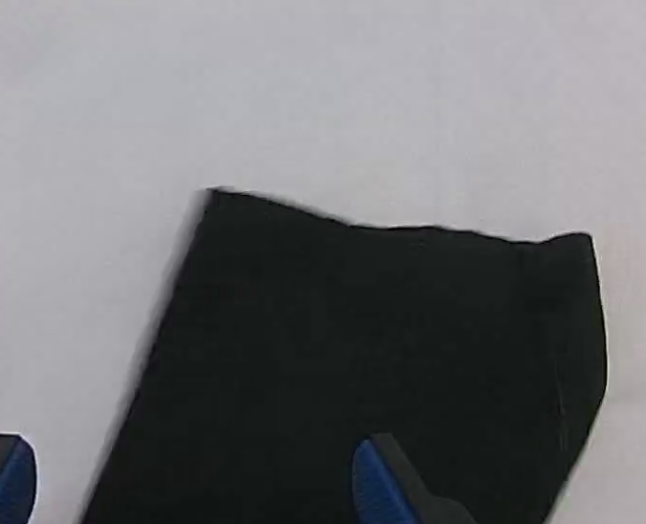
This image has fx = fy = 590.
(1) What's the range from the camera to the spot at pixel <58, 26>?
Solution: From the viewpoint of this photo, the spot at pixel <58, 26> is 333 millimetres away.
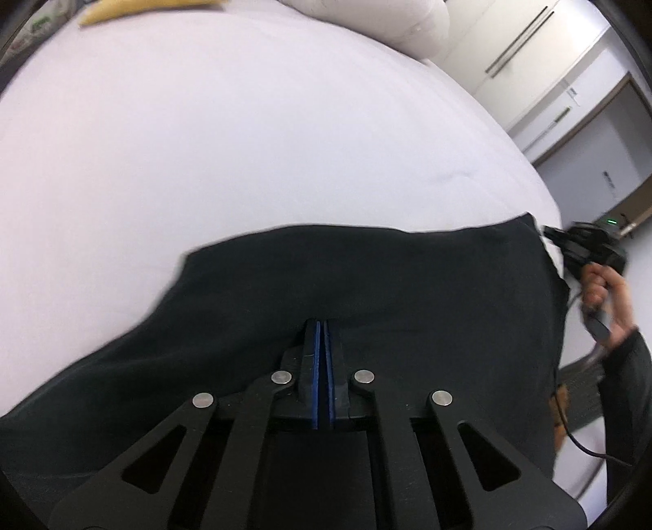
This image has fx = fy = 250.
(2) What's the range from the camera to the spot at pixel <425, 80>?
Solution: From the viewpoint of this photo, the spot at pixel <425, 80> is 570 millimetres away.
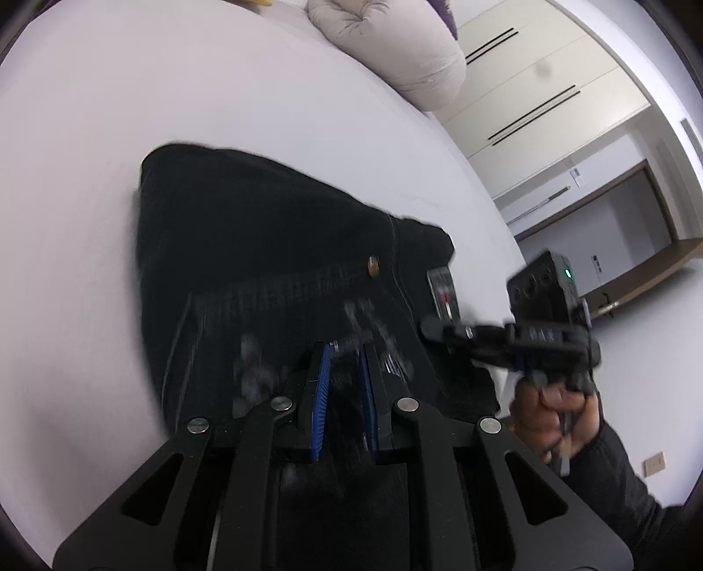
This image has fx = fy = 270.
(3) What's the range from the camera to the spot at pixel <486, 140>?
Solution: From the viewpoint of this photo, the spot at pixel <486, 140> is 1933 millimetres away.
